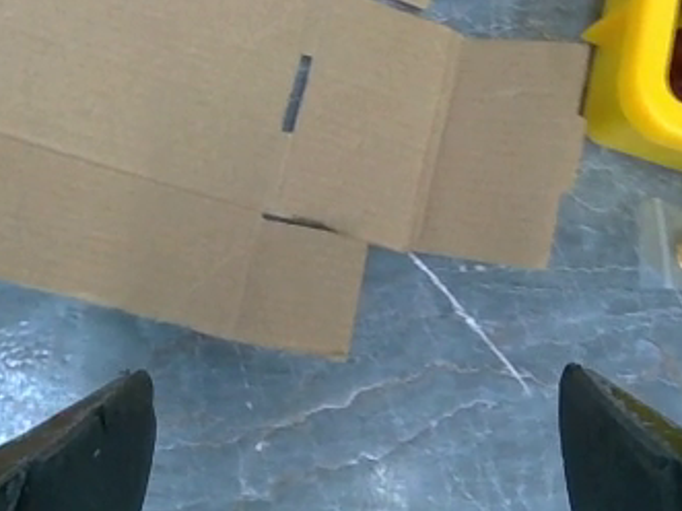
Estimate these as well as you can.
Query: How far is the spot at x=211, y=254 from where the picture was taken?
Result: 0.271 m.
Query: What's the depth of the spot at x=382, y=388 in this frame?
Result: 0.288 m.
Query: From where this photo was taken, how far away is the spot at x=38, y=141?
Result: 0.270 m.
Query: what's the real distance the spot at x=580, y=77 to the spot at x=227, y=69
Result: 0.126 m.
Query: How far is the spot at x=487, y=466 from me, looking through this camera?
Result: 0.293 m.
